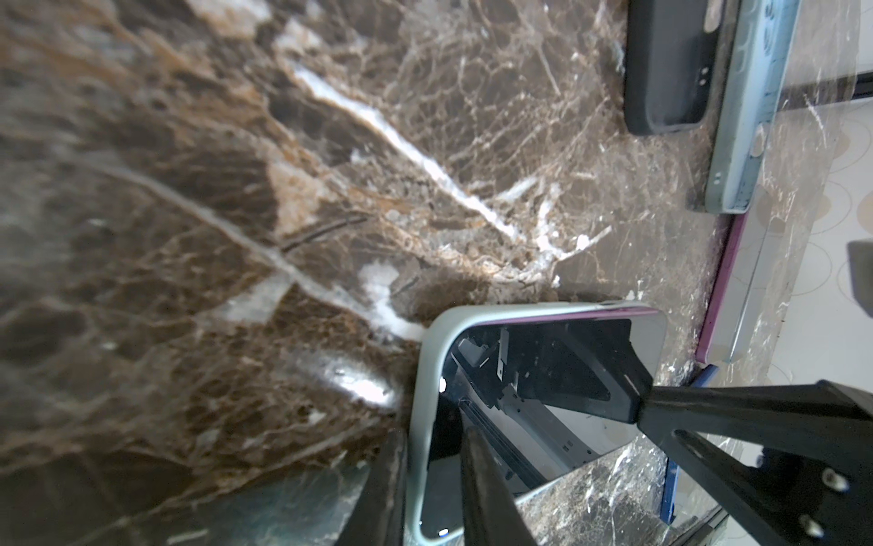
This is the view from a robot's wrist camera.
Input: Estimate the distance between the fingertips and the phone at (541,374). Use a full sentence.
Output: Measured from the fingertips, the phone at (541,374) is 4.7 centimeters away.
